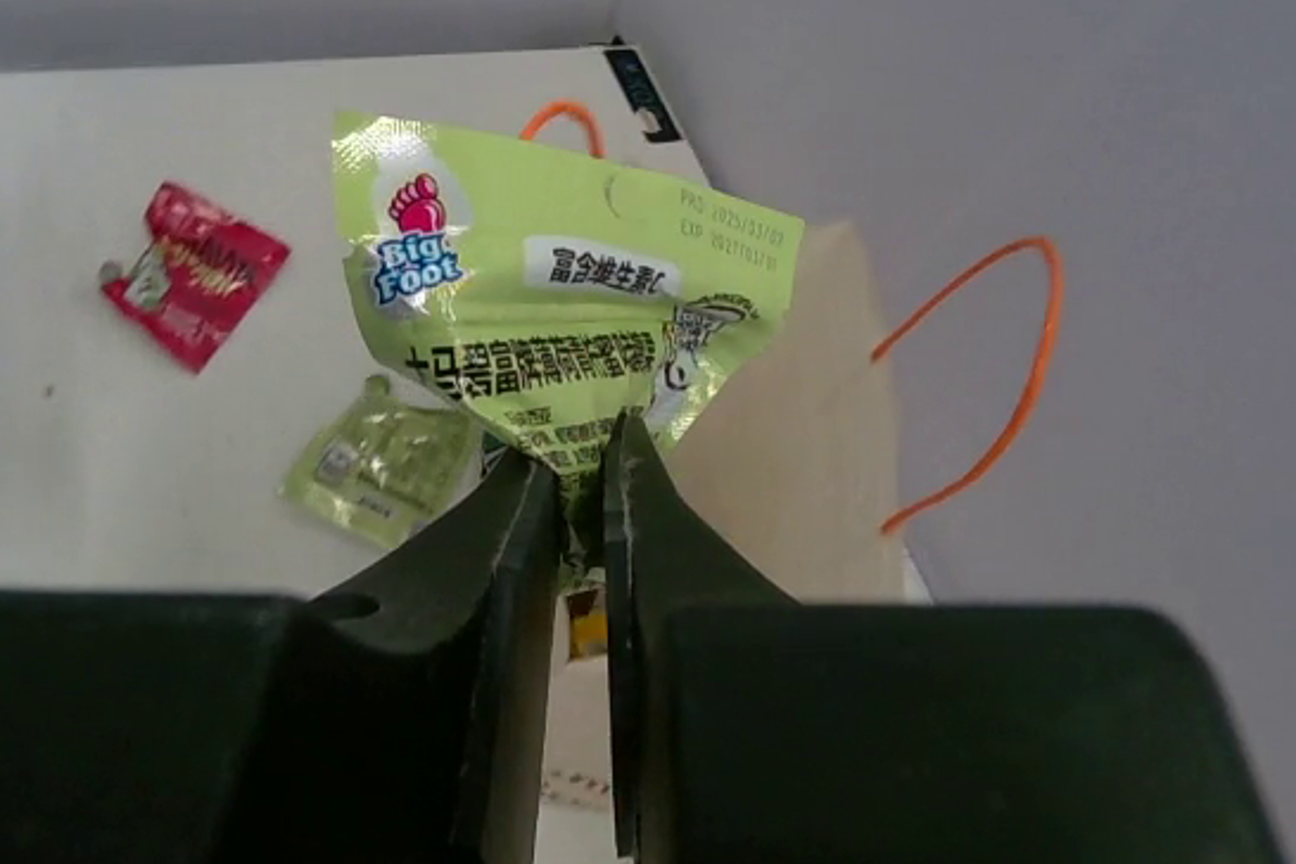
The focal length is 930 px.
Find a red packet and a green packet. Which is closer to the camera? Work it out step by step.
Red packet: pixel (207, 267), depth: about 58.4 cm
Green packet: pixel (561, 290), depth: about 12.5 cm
Compare the depths: 12.5 < 58.4
Closer: green packet
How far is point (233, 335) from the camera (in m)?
0.58
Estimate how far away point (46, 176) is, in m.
0.60
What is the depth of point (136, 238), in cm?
59.2
